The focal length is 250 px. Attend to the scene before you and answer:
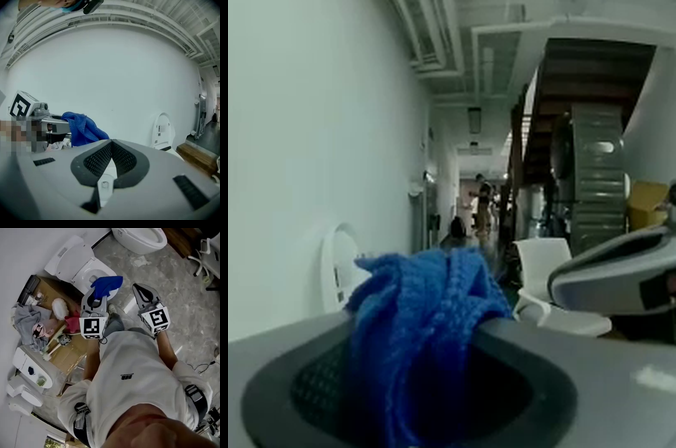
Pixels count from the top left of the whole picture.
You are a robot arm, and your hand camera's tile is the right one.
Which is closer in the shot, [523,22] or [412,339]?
[412,339]

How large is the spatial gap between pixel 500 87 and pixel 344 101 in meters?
2.658

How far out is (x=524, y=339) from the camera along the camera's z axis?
82mm

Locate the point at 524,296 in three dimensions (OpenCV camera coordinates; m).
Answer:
(0.477, 0.475, 1.655)

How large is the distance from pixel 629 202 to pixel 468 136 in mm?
2399

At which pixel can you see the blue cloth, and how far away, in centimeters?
(420, 331), 9.1 centimeters

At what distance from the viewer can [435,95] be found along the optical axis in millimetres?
3246

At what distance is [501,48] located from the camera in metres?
2.253

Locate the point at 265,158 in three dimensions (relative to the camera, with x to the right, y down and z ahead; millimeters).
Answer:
(-593, -201, 637)

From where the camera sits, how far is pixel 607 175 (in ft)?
6.674

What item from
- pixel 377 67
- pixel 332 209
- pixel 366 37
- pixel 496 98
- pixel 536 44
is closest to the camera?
pixel 332 209

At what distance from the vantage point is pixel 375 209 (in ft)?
5.206

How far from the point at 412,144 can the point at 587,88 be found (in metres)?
2.077

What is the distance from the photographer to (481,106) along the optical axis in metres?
3.524

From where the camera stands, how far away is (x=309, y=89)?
803mm

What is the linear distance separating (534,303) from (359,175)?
1312 mm

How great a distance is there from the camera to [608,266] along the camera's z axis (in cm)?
15.9

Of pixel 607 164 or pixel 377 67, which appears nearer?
pixel 377 67
